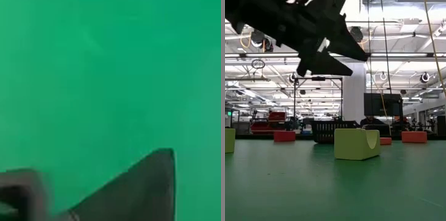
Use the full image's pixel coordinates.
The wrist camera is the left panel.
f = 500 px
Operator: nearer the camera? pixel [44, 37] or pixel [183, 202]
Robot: pixel [183, 202]
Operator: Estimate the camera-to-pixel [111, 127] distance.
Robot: 0.199 m
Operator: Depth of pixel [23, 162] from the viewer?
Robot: 0.207 m
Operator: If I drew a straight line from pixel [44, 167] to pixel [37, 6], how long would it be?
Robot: 0.073 m
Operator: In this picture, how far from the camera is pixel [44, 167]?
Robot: 0.203 m
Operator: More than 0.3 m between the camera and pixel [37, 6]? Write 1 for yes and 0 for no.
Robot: 0
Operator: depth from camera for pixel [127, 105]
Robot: 0.200 m
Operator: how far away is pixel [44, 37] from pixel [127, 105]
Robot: 0.051 m
